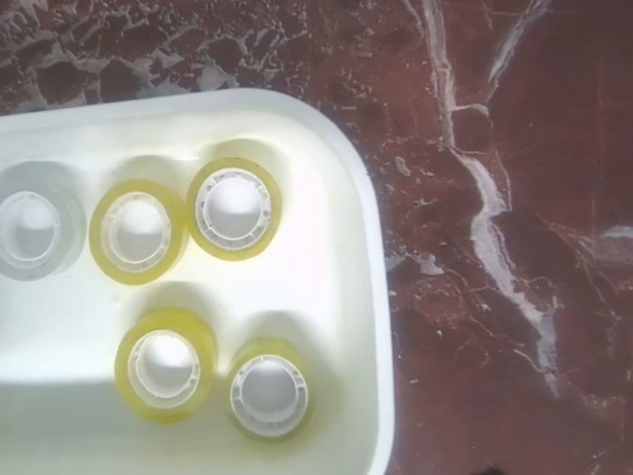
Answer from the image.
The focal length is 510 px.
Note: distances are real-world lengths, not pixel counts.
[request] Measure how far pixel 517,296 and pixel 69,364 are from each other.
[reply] 225 millimetres
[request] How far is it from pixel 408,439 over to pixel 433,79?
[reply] 164 millimetres
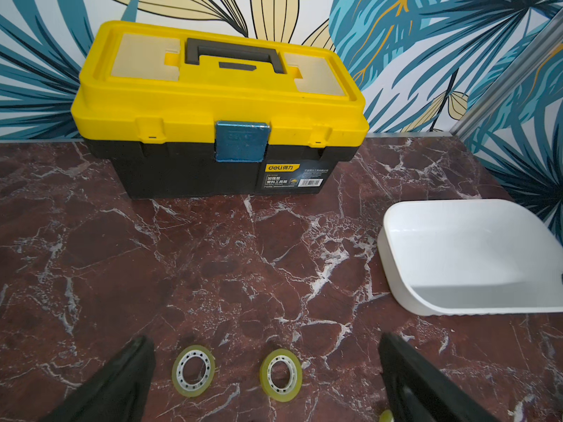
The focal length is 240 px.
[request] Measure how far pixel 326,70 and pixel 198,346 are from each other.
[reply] 382 millimetres
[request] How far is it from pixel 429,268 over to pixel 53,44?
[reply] 643 millimetres
